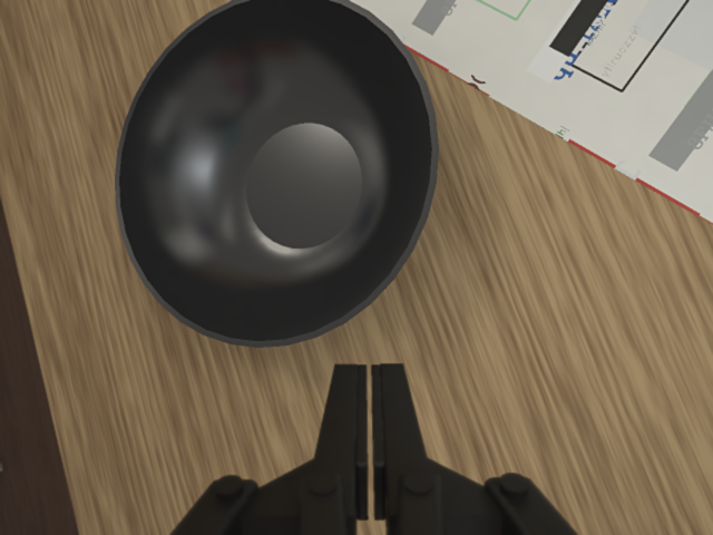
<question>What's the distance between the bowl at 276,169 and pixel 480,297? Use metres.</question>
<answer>Approximately 0.132 m.</answer>
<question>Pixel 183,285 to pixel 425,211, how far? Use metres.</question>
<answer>Approximately 0.135 m.</answer>
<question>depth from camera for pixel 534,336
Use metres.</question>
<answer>Approximately 0.266 m.</answer>
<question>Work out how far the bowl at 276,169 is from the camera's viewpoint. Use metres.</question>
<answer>Approximately 0.313 m.</answer>
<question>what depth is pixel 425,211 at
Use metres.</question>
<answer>Approximately 0.235 m.</answer>
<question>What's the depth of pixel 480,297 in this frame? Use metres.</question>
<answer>Approximately 0.276 m.</answer>
